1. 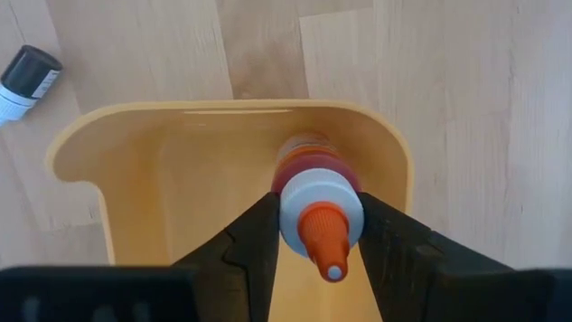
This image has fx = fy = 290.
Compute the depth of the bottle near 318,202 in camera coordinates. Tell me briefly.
About 8.9 centimeters from the camera.

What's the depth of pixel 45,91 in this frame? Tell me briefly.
Maybe 16.8 centimeters.

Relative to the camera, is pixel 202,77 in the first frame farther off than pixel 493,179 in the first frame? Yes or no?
No.

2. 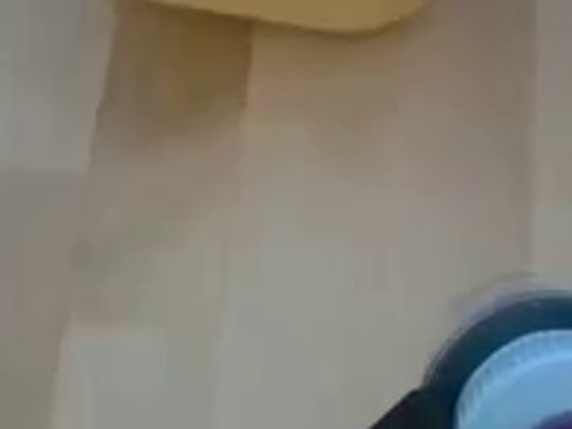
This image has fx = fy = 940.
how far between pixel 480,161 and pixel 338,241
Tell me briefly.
Looks like 5.1 centimeters.

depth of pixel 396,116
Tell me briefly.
Approximately 29.9 centimeters.

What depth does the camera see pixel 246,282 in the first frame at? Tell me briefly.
6.5 centimeters from the camera.

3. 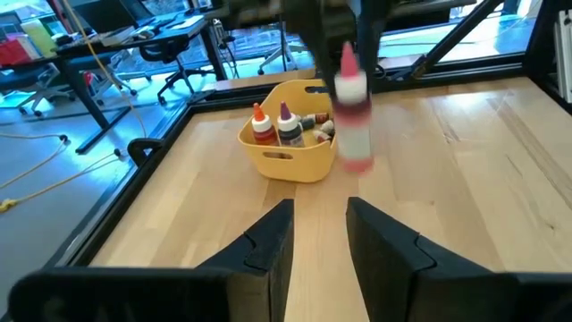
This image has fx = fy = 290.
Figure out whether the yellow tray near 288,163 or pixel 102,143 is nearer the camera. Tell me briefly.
the yellow tray near 288,163

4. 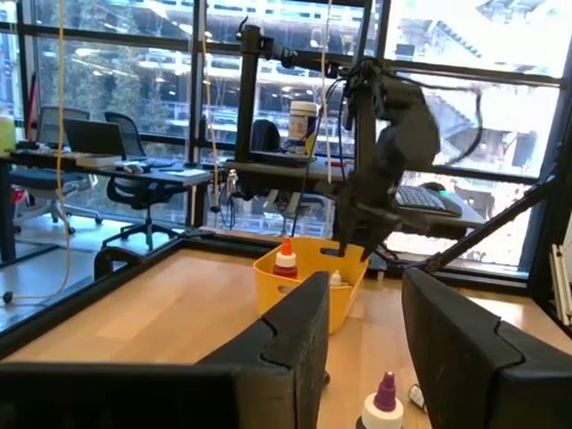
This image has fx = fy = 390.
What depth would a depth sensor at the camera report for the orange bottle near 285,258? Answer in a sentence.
It's 53.1 centimeters away.

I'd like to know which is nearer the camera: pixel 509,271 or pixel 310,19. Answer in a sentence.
The closer one is pixel 509,271.

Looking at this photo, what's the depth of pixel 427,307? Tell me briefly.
Roughly 8.0 centimeters.

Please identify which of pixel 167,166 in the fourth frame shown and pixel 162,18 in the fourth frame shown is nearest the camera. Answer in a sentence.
That's pixel 167,166 in the fourth frame shown.

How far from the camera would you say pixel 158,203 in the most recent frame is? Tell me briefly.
Depth: 288.0 centimeters.

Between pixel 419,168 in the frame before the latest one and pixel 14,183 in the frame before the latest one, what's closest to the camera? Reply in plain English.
Pixel 419,168 in the frame before the latest one, I think.

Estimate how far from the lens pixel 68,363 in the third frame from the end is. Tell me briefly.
Maybe 28.7 centimeters.

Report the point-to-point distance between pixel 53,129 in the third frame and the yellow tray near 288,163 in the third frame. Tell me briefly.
Around 359.9 centimeters.

